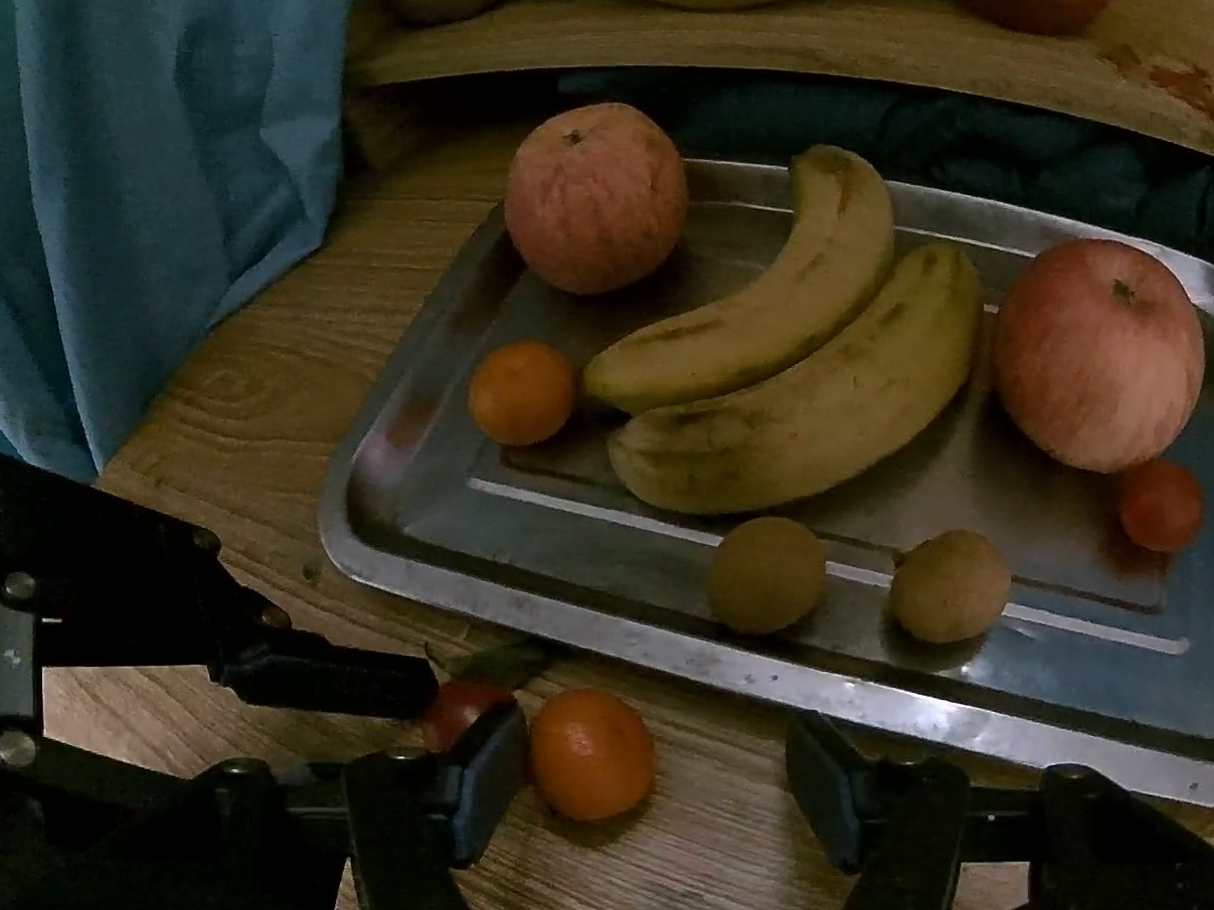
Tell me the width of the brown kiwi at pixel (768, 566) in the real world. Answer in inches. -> ~1.1in
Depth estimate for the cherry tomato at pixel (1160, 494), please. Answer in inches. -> ~6.5in
